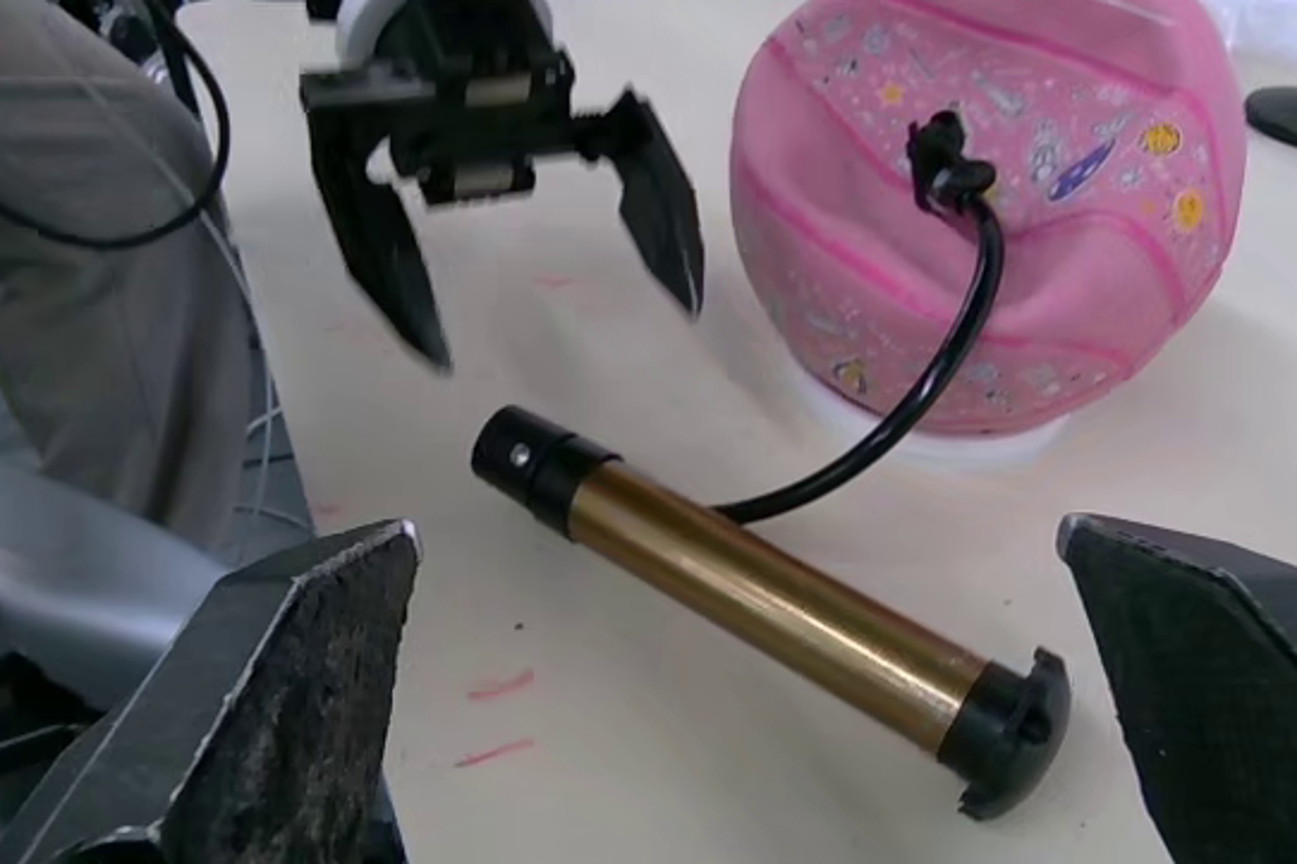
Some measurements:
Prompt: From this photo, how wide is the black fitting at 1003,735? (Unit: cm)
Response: 2.5 cm

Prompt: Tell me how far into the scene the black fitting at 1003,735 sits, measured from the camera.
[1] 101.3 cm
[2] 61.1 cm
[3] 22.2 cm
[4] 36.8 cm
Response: 3

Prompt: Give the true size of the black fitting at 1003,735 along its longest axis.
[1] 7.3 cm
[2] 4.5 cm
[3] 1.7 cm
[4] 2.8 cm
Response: 2

